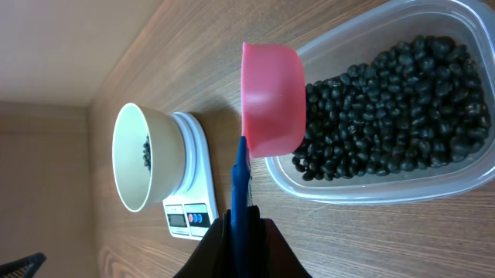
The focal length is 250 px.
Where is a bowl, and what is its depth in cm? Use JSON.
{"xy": [131, 176], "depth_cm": 44.8}
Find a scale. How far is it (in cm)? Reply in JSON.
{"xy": [189, 205], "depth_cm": 41.3}
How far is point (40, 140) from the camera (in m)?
0.929
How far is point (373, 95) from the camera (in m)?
0.202
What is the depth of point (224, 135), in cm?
38.0
